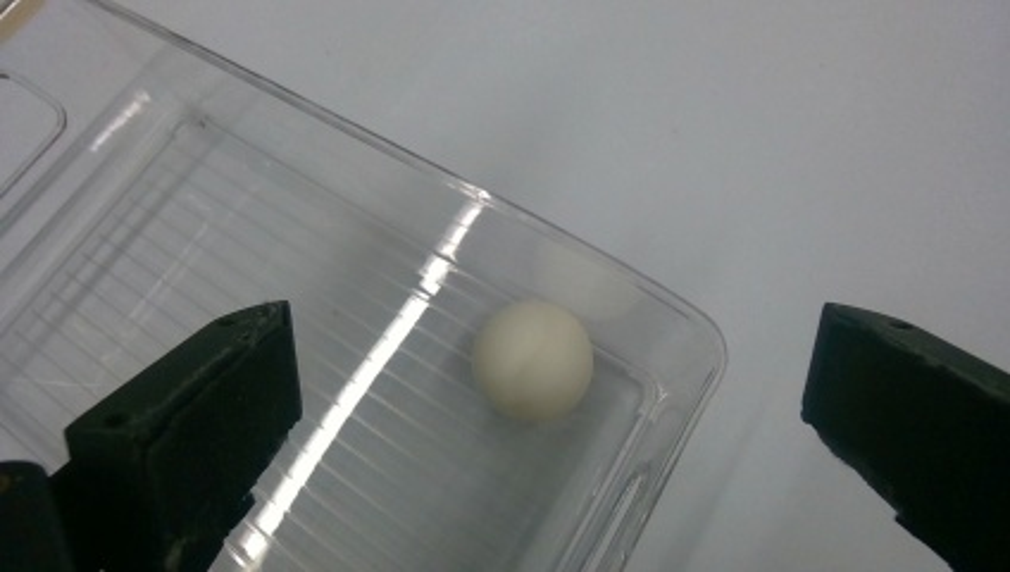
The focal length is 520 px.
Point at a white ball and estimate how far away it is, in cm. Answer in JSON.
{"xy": [532, 349], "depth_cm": 17.7}
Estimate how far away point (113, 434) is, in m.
0.05
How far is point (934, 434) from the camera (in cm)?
6.7
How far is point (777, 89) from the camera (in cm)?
23.2
